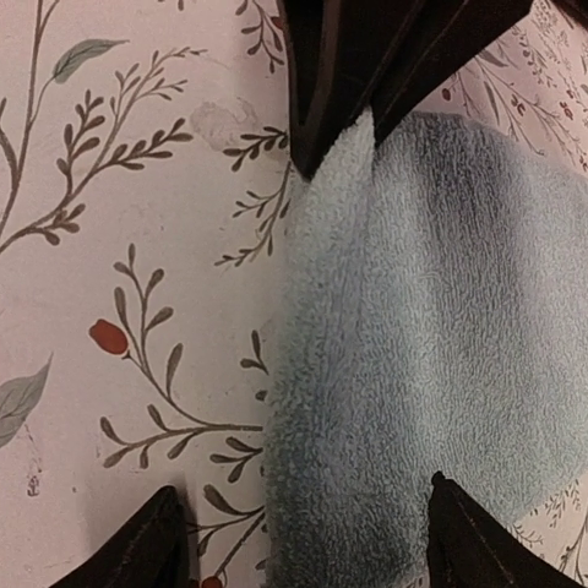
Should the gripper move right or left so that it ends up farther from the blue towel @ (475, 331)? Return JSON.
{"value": "left"}
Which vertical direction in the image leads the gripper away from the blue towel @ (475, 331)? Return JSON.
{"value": "down"}
